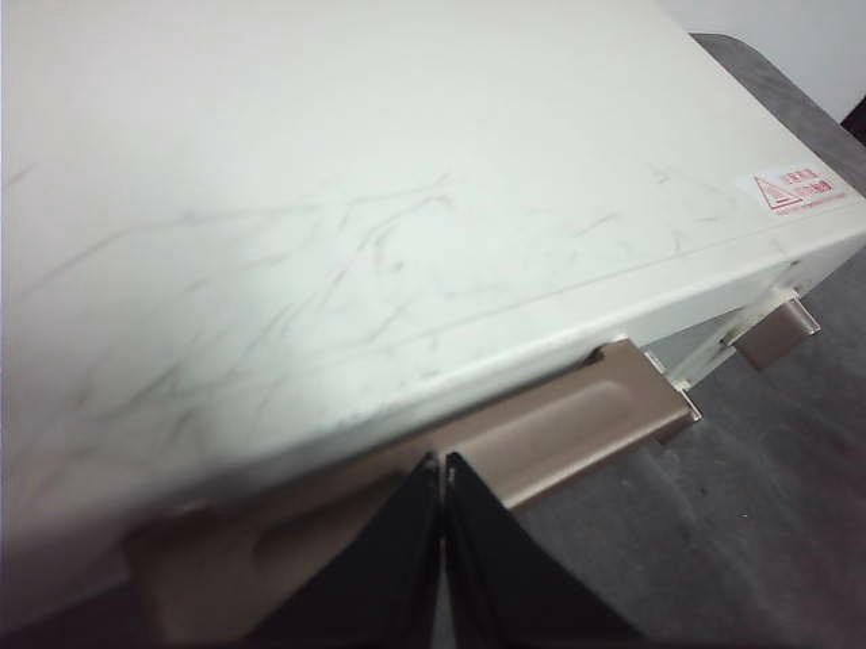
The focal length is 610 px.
To line the gripper up with the steamer in its own frame, it must move 40 millimetres up.
Relative to the gripper, the steamer is on the left.
The approach depth from the fingertips to the steamer is about 42 millimetres.
